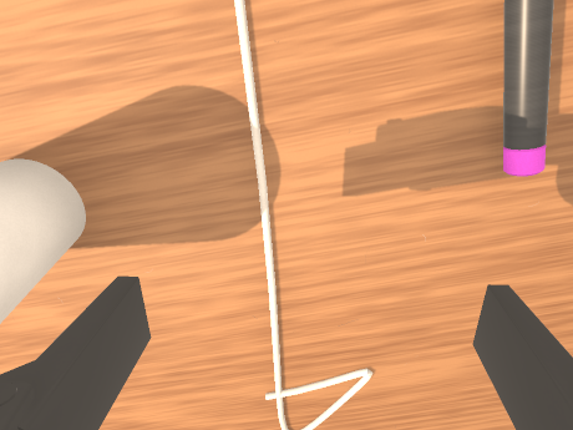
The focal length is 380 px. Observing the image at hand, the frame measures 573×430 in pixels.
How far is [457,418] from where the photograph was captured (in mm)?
228

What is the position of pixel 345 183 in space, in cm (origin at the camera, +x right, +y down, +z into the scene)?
(2.7, -1.4, 17.2)

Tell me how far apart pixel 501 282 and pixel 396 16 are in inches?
5.39

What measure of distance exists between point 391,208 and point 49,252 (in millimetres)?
144

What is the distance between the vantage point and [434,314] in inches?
7.79

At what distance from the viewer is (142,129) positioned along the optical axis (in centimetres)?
16.8

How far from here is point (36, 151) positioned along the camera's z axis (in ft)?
0.577

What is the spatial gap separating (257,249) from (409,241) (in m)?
0.074

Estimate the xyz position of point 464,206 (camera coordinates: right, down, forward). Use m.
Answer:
(0.083, -0.004, 0.172)

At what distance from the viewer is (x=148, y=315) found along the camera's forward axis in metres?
0.210

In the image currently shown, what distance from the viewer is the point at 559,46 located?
142mm

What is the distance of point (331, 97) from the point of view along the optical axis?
15.7cm

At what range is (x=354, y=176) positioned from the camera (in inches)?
6.69

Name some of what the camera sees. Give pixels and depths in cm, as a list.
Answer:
- marker (527, 40): 12.9 cm

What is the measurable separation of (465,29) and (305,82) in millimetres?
65
